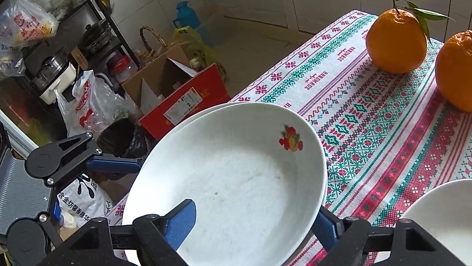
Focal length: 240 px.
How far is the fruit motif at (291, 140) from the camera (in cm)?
19.2
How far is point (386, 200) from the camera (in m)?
0.184
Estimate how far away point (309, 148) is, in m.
0.175
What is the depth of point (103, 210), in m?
0.751
